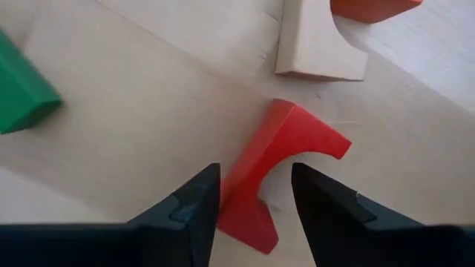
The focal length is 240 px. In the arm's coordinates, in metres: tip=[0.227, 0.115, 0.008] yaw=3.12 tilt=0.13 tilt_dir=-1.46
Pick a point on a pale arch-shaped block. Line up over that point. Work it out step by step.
Pale arch-shaped block: at (317, 55)
Where the gripper would land: (259, 173)
Gap right in the image ~ 0.019 m
Gap up in the image ~ 0.050 m
Image right, in the arm's axes = (cos(yaw), sin(yaw)) = (cos(3.12), sin(3.12)) = (-1.000, 0.022)
Image up, in the arm's axes = (-sin(yaw), cos(yaw)) = (-0.022, -1.000)
Move = gap right * image right + gap up * image up = 0.019 * (-1.000, 0.022) + 0.050 * (-0.022, -1.000) = (-0.020, -0.050) m
Target = tip + move = (0.227, 0.115) + (-0.020, -0.050) = (0.207, 0.065) m
Length of the move = sqrt((-0.020)**2 + (-0.050)**2) = 0.054 m
Lined up already (within 0.02 m)? 0.054 >= 0.02, so no
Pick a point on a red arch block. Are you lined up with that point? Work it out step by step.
Red arch block: at (292, 133)
Where the gripper would land: (259, 173)
Gap right in the image ~ 0.012 m
Gap up in the image ~ 0.021 m
Image right, in the arm's axes = (cos(yaw), sin(yaw)) = (cos(3.12), sin(3.12)) = (-1.000, 0.022)
Image up, in the arm's axes = (-sin(yaw), cos(yaw)) = (-0.022, -1.000)
Move = gap right * image right + gap up * image up = 0.012 * (-1.000, 0.022) + 0.021 * (-0.022, -1.000) = (-0.012, -0.021) m
Target = tip + move = (0.227, 0.115) + (-0.012, -0.021) = (0.215, 0.094) m
Length of the move = sqrt((-0.012)**2 + (-0.021)**2) = 0.024 m
Lined up (within 0.02 m)? 0.024 >= 0.02, so no
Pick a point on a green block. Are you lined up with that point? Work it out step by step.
Green block: at (30, 100)
Where the gripper would land: (259, 173)
Gap right in the image ~ -0.099 m
Gap up in the image ~ 0.033 m
Image right, in the arm's axes = (cos(yaw), sin(yaw)) = (cos(3.12), sin(3.12)) = (-1.000, 0.022)
Image up, in the arm's axes = (-sin(yaw), cos(yaw)) = (-0.022, -1.000)
Move = gap right * image right + gap up * image up = -0.099 * (-1.000, 0.022) + 0.033 * (-0.022, -1.000) = (0.098, -0.035) m
Target = tip + move = (0.227, 0.115) + (0.098, -0.035) = (0.325, 0.080) m
Length of the move = sqrt(0.098**2 + (-0.035)**2) = 0.104 m
Lined up (within 0.02 m)? 0.104 >= 0.02, so no
